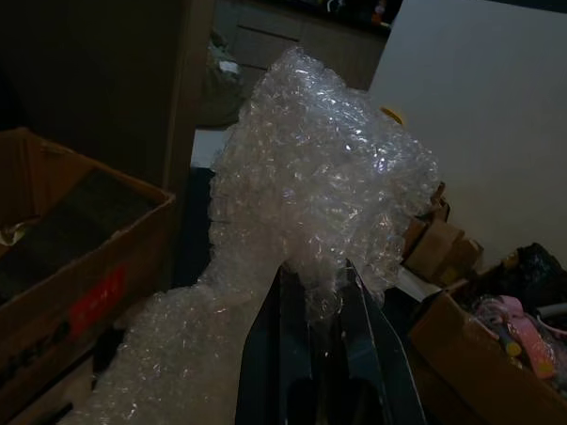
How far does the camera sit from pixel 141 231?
534mm

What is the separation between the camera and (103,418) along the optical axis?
0.135 meters

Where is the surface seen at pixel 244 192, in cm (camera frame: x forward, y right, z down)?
(12.0, -1.2, -0.6)

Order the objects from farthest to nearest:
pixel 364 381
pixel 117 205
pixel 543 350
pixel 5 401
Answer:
pixel 543 350 → pixel 117 205 → pixel 5 401 → pixel 364 381

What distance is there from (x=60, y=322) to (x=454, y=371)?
34.79 inches

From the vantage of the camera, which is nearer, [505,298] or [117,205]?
[117,205]

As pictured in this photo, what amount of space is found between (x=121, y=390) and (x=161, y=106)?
30.59 inches

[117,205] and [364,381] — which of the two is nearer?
[364,381]

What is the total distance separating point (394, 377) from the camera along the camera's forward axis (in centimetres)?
6.8

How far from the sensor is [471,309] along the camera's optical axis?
96.3cm

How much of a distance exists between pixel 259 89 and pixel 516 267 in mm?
1250

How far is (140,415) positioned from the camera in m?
0.132

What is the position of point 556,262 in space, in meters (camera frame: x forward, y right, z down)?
(1.104, 0.786, 0.145)

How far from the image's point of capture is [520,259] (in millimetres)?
1156

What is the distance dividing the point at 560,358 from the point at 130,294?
96.1 centimetres

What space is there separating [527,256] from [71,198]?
119.7cm

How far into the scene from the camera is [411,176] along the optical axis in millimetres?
109

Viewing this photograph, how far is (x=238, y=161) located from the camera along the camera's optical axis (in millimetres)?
126

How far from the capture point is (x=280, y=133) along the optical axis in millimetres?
114

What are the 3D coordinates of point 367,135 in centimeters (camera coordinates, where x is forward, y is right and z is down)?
(11.1, 2.4, -2.2)

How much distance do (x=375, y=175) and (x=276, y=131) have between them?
0.107 feet

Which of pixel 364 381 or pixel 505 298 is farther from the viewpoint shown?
pixel 505 298

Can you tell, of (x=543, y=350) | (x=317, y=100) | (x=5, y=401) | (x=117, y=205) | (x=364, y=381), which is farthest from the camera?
(x=543, y=350)
